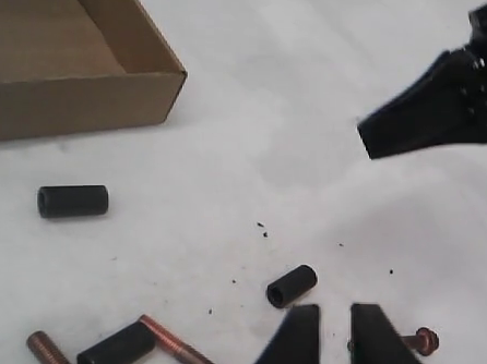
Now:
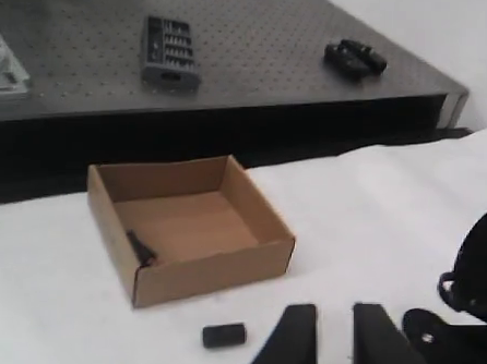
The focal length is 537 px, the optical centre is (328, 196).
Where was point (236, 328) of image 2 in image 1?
[93, 192]
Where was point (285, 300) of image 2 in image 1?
[165, 158]
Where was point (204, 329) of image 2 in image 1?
[42, 190]
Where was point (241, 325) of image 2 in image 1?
[101, 188]
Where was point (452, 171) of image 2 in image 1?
[366, 23]
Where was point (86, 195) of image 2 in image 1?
out of view
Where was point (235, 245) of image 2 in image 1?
[91, 72]
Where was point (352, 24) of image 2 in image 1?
out of view
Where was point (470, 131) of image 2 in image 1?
out of view
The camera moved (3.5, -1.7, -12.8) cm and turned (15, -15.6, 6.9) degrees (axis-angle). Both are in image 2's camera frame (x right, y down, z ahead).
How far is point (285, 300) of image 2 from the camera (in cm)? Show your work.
In image 1: (165, 158)
Lens distortion: small
With the camera's turn undone = (165, 158) rotated by (-15, 15.6, -6.9) degrees = (320, 310)
Disparity in x = 320 - 285 = 35 px
Pixels from centre = 320 - 328 = -8 px
Depth = (focal length * move right - pixels from centre * move ahead) / disparity = (537 * 3.5 - (-8) * (-12.8)) / 35 = (1879.5 - 102.4) / 35 = 1777.1 / 35 = 50.8 cm
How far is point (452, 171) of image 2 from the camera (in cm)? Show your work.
In image 1: (366, 23)
Lens distortion: small
With the camera's turn undone = (366, 23) rotated by (-15, 15.6, -6.9) degrees = (501, 153)
Disparity in x = 501 - 452 = 49 px
Pixels from centre = 501 - 328 = 173 px
Depth = (focal length * move right - pixels from centre * move ahead) / disparity = (537 * 3.5 - 173 * (-12.8)) / 49 = (1879.5 - (-2214.4)) / 49 = 4093.9 / 49 = 83.5 cm
